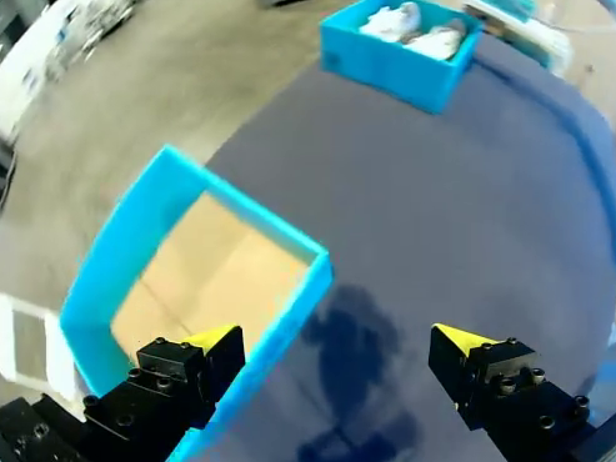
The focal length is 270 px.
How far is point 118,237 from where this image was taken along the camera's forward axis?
0.340 m

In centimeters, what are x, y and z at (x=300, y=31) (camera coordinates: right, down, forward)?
(-12.9, -187.0, 197.5)

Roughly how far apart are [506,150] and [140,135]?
2256 mm

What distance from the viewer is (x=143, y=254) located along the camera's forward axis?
406 mm

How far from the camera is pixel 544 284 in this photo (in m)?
0.334

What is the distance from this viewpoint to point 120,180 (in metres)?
1.562

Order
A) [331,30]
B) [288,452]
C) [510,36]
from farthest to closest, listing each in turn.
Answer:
[510,36]
[331,30]
[288,452]

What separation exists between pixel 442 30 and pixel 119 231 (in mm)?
808

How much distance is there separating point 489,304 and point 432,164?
0.273m

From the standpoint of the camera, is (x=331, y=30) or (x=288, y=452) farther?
(x=331, y=30)

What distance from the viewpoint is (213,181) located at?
312mm

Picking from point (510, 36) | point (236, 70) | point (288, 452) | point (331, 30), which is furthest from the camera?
point (236, 70)

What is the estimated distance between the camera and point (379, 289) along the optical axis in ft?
1.244

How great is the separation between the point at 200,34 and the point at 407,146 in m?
3.155

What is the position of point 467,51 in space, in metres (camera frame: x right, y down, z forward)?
(0.362, -0.427, 0.429)

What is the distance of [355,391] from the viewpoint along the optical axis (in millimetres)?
331

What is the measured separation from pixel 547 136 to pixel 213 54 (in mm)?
2631

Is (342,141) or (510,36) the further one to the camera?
(510,36)

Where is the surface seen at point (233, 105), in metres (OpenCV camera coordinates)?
(-0.543, -0.869, 1.652)

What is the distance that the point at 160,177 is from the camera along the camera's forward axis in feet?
1.194

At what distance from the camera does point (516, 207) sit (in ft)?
1.285

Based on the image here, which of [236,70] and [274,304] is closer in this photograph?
[274,304]

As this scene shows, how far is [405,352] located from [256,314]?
0.230 meters
